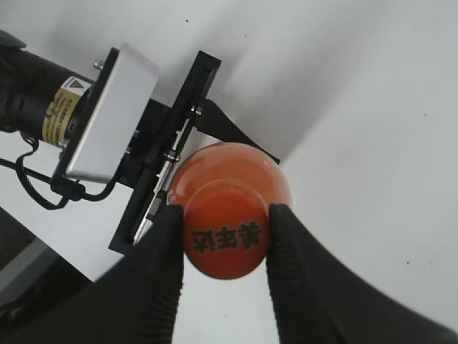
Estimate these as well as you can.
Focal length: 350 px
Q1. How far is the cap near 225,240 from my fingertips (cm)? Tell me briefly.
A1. 0.8 centimeters away.

